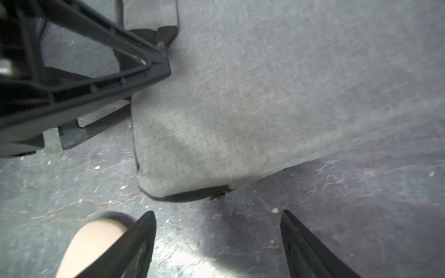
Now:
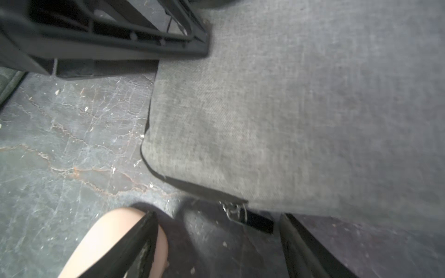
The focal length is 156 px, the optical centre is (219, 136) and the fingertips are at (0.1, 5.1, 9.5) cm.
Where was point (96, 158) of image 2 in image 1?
[65, 197]
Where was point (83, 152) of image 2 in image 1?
[54, 197]
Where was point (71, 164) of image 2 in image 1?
[47, 209]
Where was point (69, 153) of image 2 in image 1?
[44, 202]
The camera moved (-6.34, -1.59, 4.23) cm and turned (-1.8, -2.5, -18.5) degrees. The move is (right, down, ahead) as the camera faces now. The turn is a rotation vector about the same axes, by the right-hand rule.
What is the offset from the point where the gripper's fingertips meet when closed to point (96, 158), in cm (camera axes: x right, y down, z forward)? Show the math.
Same point in image 1: (65, 197)
Lens distortion: small
Without the rotation = (65, 197) rotated by (1.8, 2.5, 18.5) degrees = (69, 141)
Shift in x = 69 − 96 = -27 px
Pixels from centre = 69 − 219 = -150 px
Depth = (focal length × move right − pixels from centre × move ahead) ÷ shift = (156 × (-6.34) − (-150) × 4.23) ÷ (-27) = (-989.04 − (-634.5)) ÷ (-27) = -354.54 ÷ (-27) = 13.1 cm
Right of the camera ≈ -10.4 cm
Down from the camera ≈ 1.7 cm
From the fingertips = (right, down, depth) − fingertips = (-10.4, 1.7, 13.1) − (0.1, 5.1, 9.5) = (-10.5, -3.4, 3.6) cm
Would closing now pinch that exact spot? no
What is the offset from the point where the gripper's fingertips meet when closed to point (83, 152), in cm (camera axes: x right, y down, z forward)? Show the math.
Same point in image 1: (54, 197)
Lens distortion: small
Without the rotation = (54, 197) rotated by (1.8, 2.5, 18.5) degrees = (59, 138)
Shift in x = 59 − 83 = -24 px
Pixels from centre = 59 − 219 = -160 px
Depth = (focal length × move right − pixels from centre × move ahead) ÷ shift = (156 × (-6.34) − (-160) × 4.23) ÷ (-24) = (-989.04 − (-676.8)) ÷ (-24) = -312.24 ÷ (-24) = 13.0 cm
Right of the camera = (x − centre x) × depth ÷ focal length = (83 − 219) × 13.0 ÷ 156 = -11.3 cm
Down from the camera = (y − centre y) × depth ÷ focal length = (152 − 136) × 13.0 ÷ 156 = 1.3 cm
From the fingertips = (right, down, depth) − fingertips = (-11.3, 1.3, 13.0) − (0.1, 5.1, 9.5) = (-11.4, -3.8, 3.5) cm
Would closing now pinch that exact spot? no
